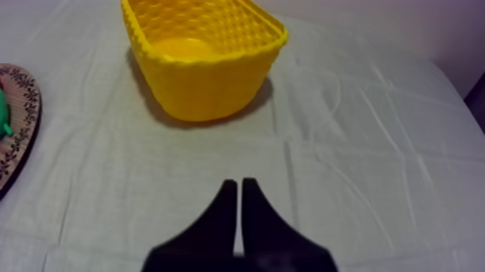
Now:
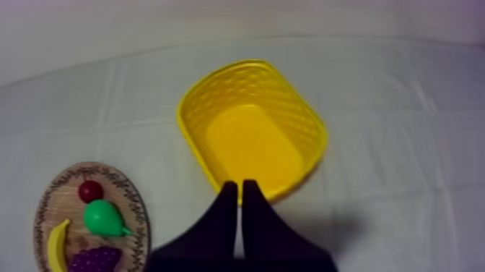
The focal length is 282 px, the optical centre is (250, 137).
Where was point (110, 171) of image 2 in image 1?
[20, 71]
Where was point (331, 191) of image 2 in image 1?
[283, 127]
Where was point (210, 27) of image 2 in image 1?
out of view
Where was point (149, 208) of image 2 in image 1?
[48, 113]
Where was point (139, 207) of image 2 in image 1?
[35, 106]
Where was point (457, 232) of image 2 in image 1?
[441, 201]
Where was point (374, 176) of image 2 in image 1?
[335, 123]
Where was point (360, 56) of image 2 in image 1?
[316, 35]
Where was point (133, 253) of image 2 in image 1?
[3, 159]
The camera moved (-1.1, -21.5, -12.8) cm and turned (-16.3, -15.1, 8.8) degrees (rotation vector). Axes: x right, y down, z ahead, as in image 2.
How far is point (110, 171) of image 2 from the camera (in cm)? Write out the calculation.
In image 1: (20, 71)
Lens distortion: too large to triangulate
Estimated depth ≈ 49.3 cm
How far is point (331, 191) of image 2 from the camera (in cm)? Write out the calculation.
In image 1: (283, 127)
Lens distortion: small
Without the rotation = (283, 127) rotated by (16.3, 15.1, -8.8) degrees = (358, 28)
Disparity in y = 28 − 191 = -163 px
Pixels from centre = 28 − 137 = -109 px
Depth = (focal length × move down − pixels from centre × move ahead) / disparity = (282 × (-21.5) − (-109) × (-12.8)) / (-163) = (-6063 − 1395.2) / (-163) = -7458.2 / (-163) = 45.8 cm
